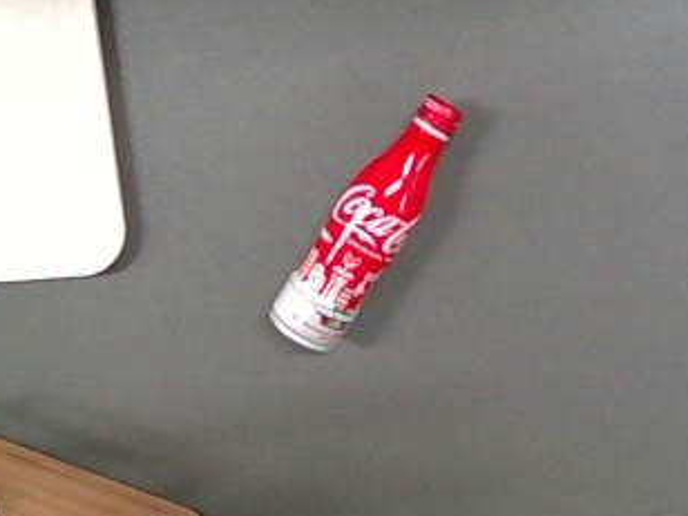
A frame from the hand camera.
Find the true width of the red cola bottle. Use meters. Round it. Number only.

0.05

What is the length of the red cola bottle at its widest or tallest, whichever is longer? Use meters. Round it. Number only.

0.19

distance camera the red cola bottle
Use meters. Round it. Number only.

0.57

